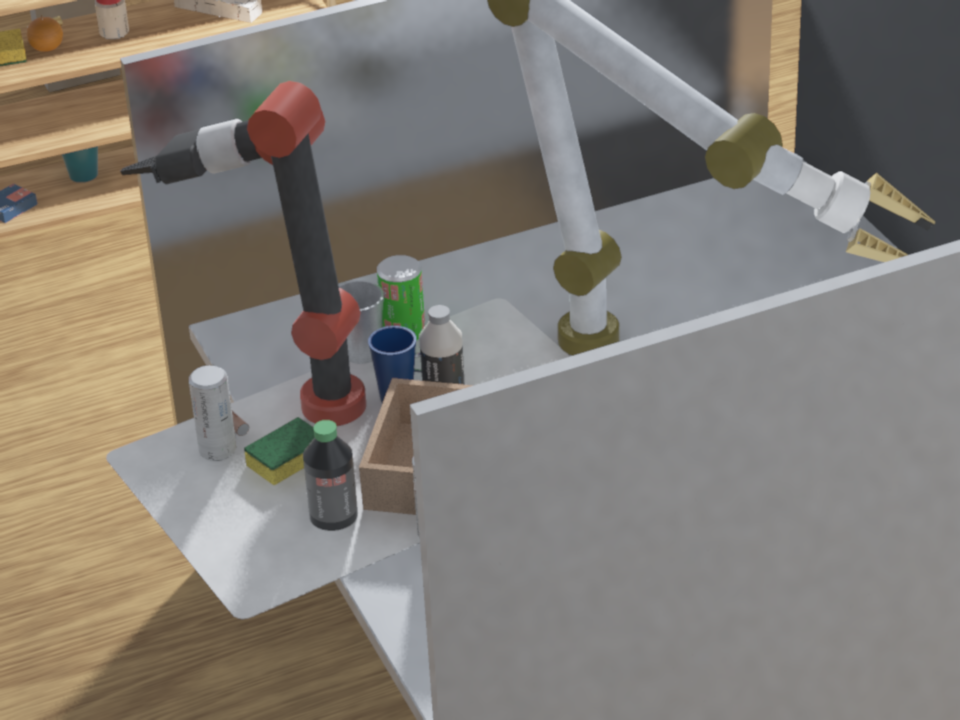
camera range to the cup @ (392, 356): 337 centimeters.
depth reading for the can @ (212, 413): 331 centimeters.
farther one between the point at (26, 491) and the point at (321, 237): The point at (26, 491).
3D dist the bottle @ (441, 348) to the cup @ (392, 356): 7 centimeters.
